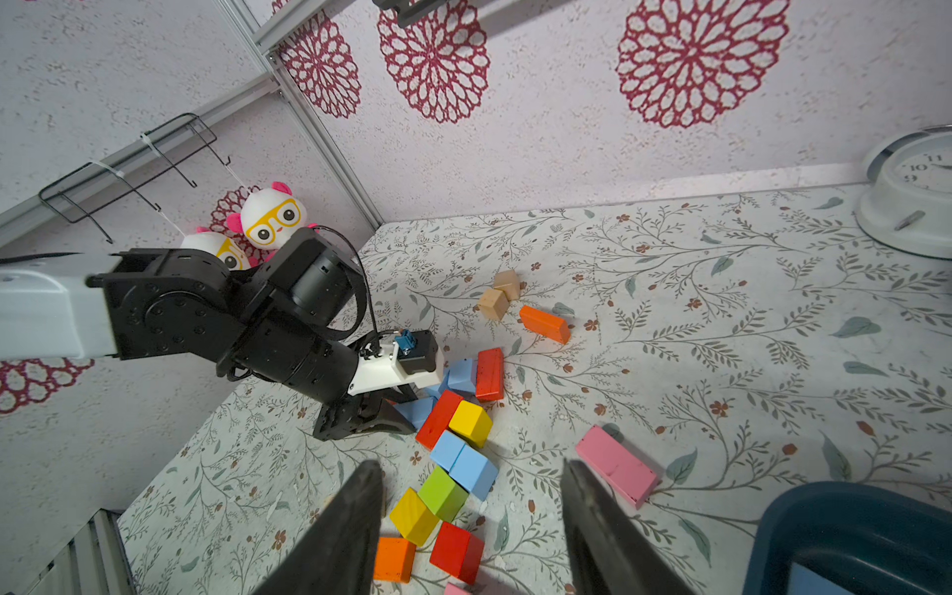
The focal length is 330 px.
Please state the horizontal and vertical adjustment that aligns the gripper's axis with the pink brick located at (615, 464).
You'd move 117 millimetres right and 156 millimetres down.
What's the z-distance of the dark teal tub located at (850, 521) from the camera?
I'd estimate 190 millimetres.
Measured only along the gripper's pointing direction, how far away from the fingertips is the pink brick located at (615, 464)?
Close to 126 millimetres.
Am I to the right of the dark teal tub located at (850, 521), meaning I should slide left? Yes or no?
no
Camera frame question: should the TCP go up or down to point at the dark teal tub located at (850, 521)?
The answer is down.
